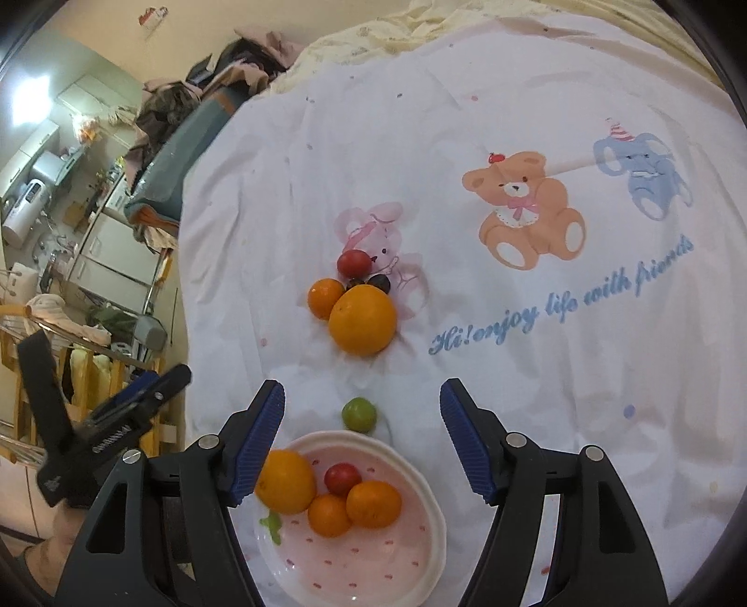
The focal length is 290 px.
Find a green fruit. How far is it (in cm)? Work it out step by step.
Pixel: (359, 413)
Edge pixels: (354, 431), (365, 398)
Span in pixels = sqrt((365 - 354)^2 + (431 - 398)^2) = 35 px
Physical span ≈ 3.0 cm
Distance from the camera = focal length * physical span / span in pixels = 290 * 3.0 / 35 = 24.9 cm
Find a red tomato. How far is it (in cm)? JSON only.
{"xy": [341, 477], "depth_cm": 21.6}
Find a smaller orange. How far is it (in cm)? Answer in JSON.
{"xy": [327, 517], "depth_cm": 19.3}
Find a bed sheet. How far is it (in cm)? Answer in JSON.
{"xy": [481, 136], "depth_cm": 26.9}
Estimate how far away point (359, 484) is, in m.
0.204
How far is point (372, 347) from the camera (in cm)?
25.1
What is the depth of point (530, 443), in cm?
7.1
